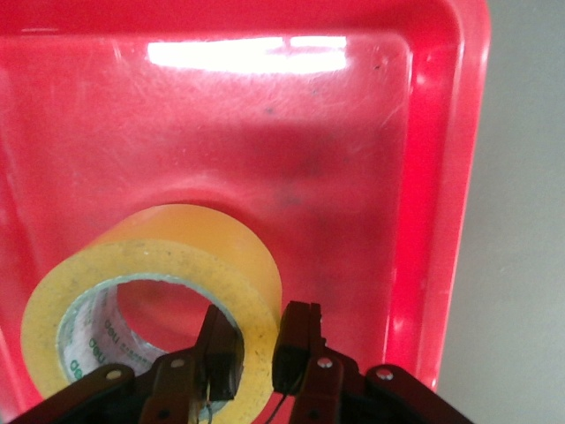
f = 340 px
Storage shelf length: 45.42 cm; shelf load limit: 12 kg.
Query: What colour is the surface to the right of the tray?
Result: The surface is grey.
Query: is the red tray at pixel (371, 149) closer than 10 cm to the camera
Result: No
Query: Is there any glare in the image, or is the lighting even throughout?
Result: Bright glare near the top.
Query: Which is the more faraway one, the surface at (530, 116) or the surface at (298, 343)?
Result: The surface at (530, 116)
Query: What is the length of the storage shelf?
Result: The storage shelf is 45.42 cm long.
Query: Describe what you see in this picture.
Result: A black gripper is holding or closing on the side of a roll of tape that sits in a shiny plastic tray on a plain surface.
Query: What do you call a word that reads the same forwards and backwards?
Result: It is called a palindrome.
